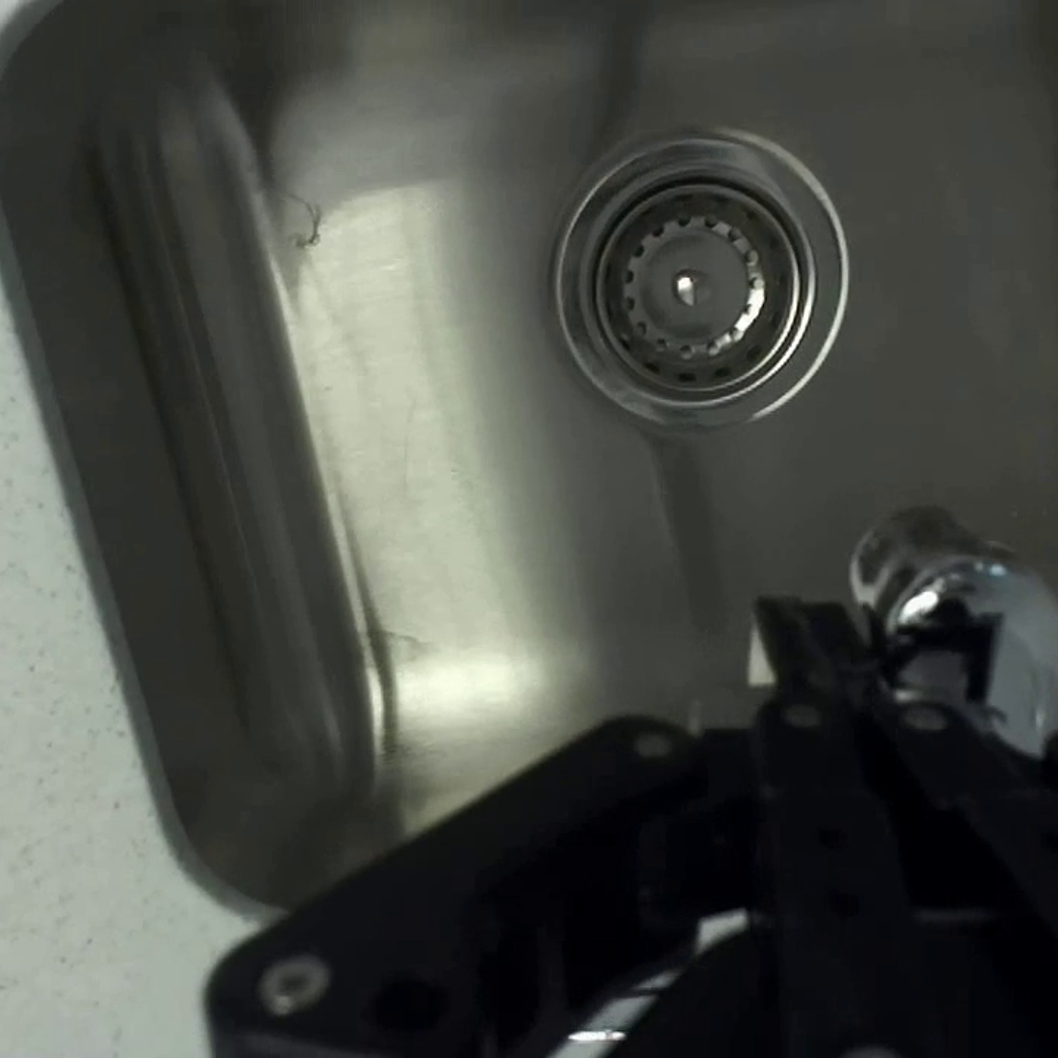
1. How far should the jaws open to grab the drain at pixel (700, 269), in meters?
0.117 m or so.
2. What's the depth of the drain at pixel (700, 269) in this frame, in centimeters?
Estimated at 44.1 cm.
